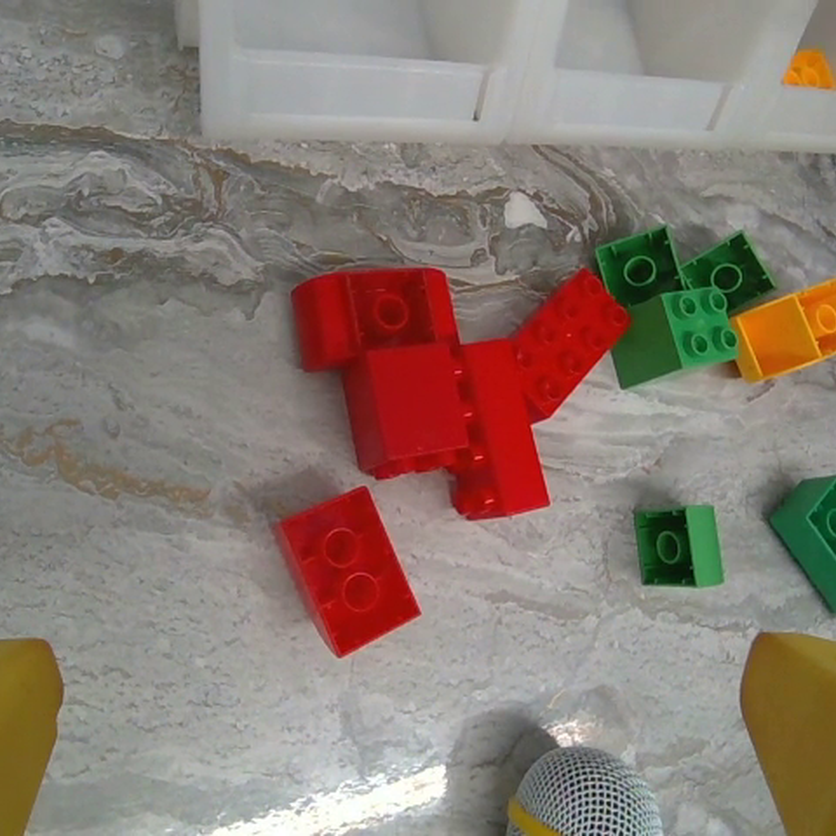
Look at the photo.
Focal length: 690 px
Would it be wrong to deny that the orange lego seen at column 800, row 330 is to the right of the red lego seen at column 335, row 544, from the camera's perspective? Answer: yes
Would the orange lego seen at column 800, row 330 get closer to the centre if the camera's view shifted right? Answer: yes
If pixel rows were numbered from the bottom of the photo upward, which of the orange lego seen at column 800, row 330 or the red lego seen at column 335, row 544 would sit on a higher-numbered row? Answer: the orange lego
